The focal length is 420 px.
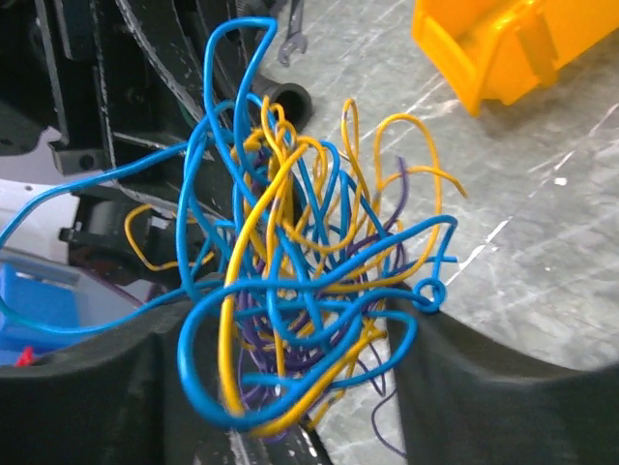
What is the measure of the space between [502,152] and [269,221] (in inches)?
10.05

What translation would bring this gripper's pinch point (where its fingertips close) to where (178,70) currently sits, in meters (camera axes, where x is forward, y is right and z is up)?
(-0.006, -0.043, 0.073)

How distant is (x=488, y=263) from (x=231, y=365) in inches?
9.51

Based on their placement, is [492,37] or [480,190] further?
[480,190]

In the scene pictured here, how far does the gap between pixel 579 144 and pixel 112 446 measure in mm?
314

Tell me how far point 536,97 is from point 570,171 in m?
0.069

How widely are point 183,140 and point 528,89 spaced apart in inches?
10.50

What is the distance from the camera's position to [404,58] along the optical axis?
412 millimetres

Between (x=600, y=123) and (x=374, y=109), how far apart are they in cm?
19.9

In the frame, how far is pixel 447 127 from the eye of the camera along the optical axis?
34.9 centimetres

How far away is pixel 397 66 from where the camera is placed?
1.363 feet

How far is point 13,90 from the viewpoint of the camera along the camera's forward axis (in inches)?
8.85

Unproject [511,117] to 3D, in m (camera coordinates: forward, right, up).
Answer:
(0.313, 0.153, 0.087)

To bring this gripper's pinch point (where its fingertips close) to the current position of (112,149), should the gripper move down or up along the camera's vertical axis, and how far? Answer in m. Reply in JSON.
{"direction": "up", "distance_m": 0.051}

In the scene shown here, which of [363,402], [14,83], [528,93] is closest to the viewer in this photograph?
[363,402]

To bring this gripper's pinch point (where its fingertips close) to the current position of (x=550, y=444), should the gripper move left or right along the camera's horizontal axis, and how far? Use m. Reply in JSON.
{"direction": "right", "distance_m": 0.019}

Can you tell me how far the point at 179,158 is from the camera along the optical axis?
16.4 cm

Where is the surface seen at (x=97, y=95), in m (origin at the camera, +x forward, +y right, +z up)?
(0.170, -0.085, 0.055)

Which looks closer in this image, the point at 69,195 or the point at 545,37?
the point at 545,37

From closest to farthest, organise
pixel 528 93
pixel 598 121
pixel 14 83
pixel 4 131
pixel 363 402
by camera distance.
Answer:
1. pixel 363 402
2. pixel 14 83
3. pixel 4 131
4. pixel 598 121
5. pixel 528 93

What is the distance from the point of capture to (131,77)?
6.31 inches

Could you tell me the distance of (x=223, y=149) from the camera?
12.9 cm

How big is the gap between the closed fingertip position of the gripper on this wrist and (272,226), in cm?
4.3

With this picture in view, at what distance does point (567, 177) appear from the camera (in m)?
0.271

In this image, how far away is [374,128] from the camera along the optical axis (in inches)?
15.94

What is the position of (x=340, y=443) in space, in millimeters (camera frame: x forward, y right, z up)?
(310, 23, -156)

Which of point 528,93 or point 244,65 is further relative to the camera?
point 528,93
